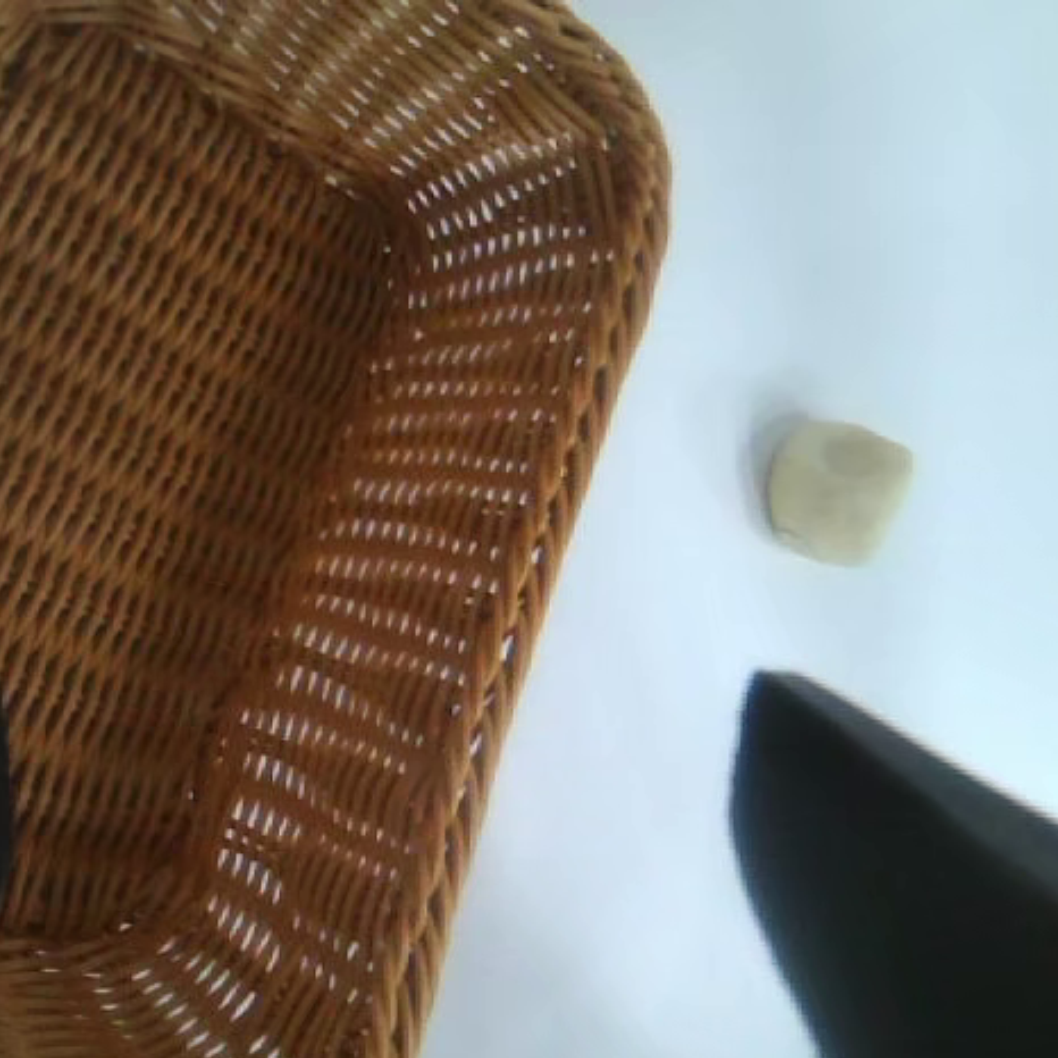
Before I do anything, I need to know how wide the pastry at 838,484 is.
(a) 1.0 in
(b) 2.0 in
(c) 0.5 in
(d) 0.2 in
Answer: (b)
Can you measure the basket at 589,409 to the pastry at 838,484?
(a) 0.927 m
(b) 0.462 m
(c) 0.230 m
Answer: (c)
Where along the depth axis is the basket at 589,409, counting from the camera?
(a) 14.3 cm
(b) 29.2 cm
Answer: (b)
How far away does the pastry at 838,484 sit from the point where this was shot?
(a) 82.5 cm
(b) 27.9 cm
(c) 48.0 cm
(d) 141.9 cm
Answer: (c)
